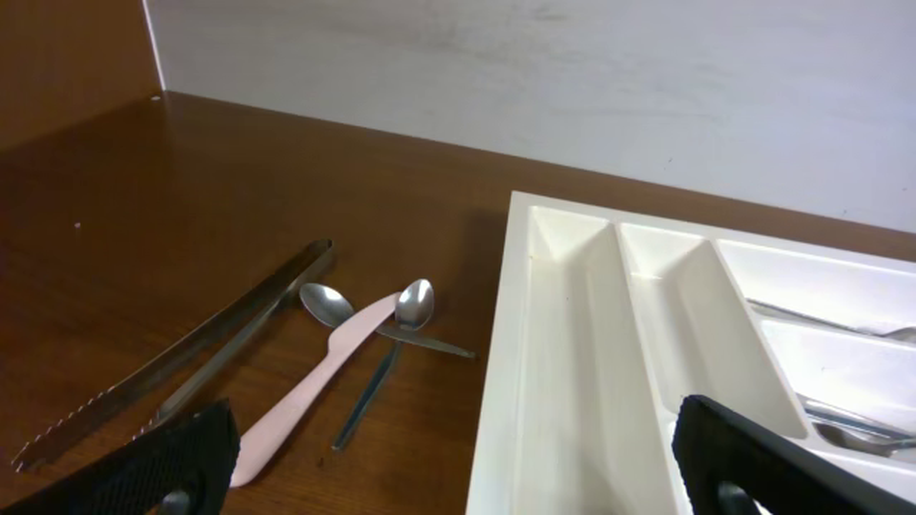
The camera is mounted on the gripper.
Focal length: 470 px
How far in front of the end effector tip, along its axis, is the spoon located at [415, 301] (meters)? 0.212 meters.
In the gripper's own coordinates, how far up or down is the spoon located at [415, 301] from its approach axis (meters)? Down by 0.100 meters.
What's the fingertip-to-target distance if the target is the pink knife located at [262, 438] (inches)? 7.8 inches.
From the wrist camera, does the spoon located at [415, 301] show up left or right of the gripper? Left.
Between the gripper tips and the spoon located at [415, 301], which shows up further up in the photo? The spoon located at [415, 301].
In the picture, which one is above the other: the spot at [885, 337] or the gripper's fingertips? The spot at [885, 337].
